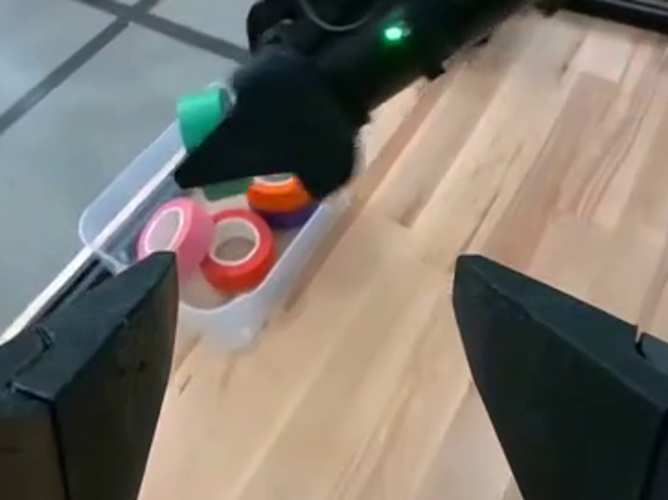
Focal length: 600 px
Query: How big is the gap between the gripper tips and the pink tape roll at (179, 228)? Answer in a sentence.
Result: The gap between the jaw tips and the pink tape roll at (179, 228) is about 0.356 m.
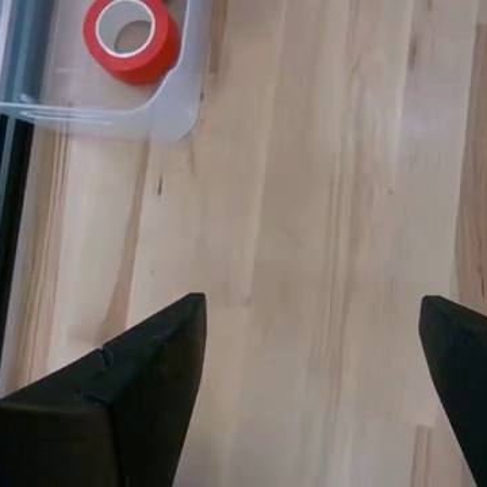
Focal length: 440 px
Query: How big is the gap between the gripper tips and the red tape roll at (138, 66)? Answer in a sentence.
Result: The gap between the jaw tips and the red tape roll at (138, 66) is about 0.263 m.
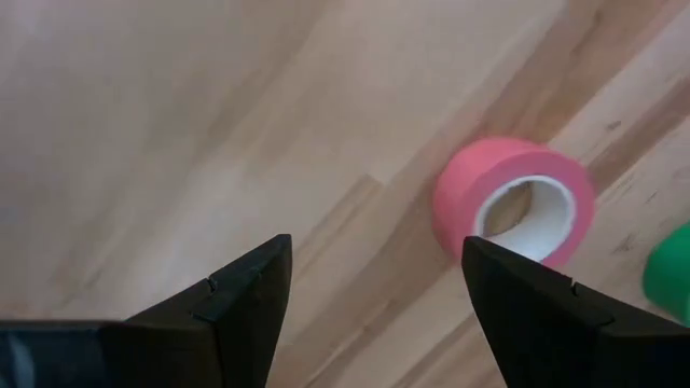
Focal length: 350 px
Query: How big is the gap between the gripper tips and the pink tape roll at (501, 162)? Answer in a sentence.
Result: The gap between the jaw tips and the pink tape roll at (501, 162) is about 0.066 m.
